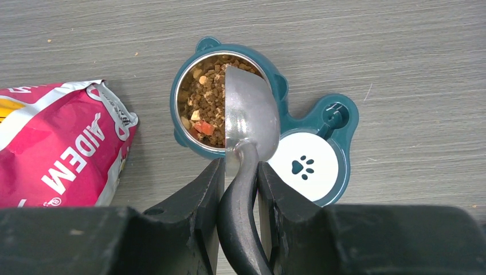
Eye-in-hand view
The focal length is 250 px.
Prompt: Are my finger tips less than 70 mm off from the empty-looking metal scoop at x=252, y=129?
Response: Yes

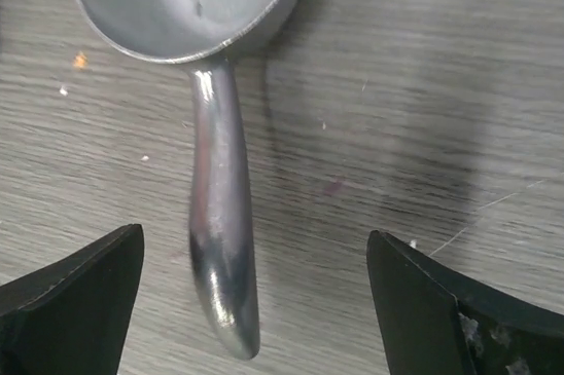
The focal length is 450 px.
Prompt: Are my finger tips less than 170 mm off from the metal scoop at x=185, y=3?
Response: Yes

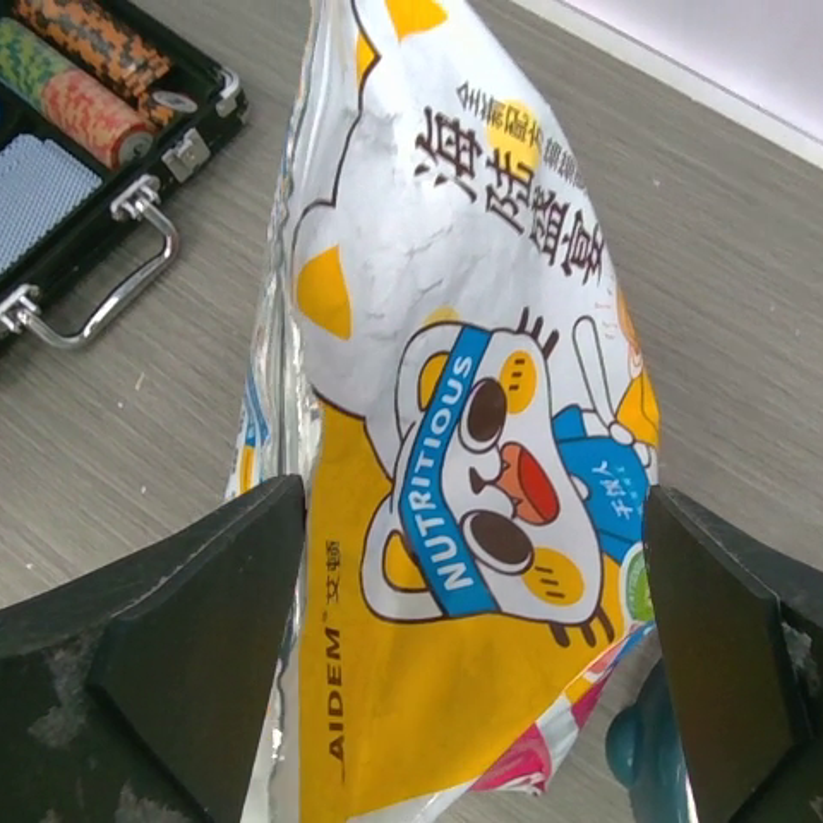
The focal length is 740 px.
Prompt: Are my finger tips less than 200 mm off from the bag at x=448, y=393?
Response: Yes

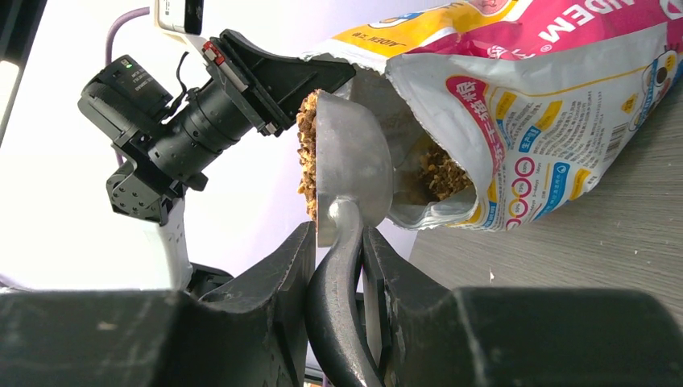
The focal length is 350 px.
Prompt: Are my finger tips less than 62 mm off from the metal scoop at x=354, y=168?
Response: Yes

